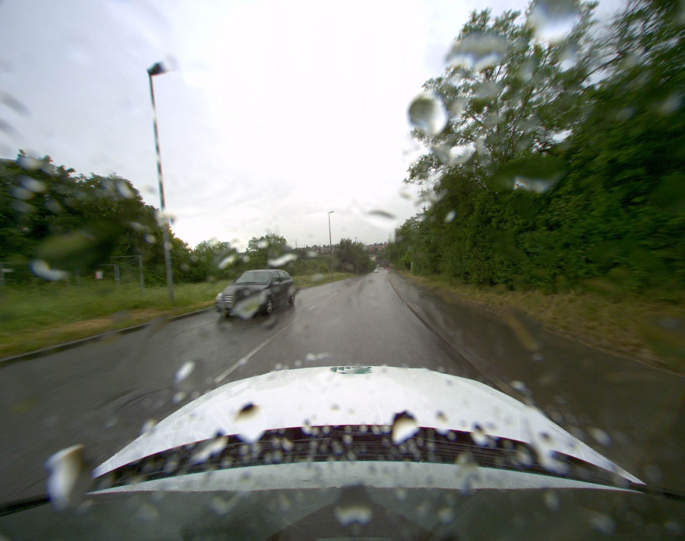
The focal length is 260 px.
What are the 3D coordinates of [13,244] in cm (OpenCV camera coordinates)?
(-2001, -145, 1536)

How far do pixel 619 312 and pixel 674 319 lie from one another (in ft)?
2.54

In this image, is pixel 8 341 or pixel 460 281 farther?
pixel 460 281

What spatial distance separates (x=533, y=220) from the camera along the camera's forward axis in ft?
24.2

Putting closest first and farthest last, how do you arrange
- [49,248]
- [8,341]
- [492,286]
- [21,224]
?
[8,341] → [492,286] → [21,224] → [49,248]

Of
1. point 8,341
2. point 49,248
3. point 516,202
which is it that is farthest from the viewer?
point 49,248

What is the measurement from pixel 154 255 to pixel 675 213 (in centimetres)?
2943

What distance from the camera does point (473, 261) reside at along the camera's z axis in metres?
11.1

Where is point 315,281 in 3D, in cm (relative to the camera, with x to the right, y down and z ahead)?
(-373, 150, 3060)

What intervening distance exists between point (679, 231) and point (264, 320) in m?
9.89

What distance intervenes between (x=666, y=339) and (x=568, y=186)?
13.5 feet

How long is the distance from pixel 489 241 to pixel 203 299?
12191 mm

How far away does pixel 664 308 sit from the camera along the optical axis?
4.09 meters

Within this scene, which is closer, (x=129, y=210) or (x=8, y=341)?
(x=8, y=341)

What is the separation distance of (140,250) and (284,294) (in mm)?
18635

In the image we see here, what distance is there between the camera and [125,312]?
7522 millimetres

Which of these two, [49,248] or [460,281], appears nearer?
[460,281]

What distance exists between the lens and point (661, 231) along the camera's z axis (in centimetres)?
441

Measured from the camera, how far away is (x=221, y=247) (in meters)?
58.0

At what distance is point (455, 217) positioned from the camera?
12734mm

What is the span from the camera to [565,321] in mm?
5332

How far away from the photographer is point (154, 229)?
2724 centimetres

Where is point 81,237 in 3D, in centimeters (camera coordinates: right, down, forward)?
(-2138, -249, 2057)
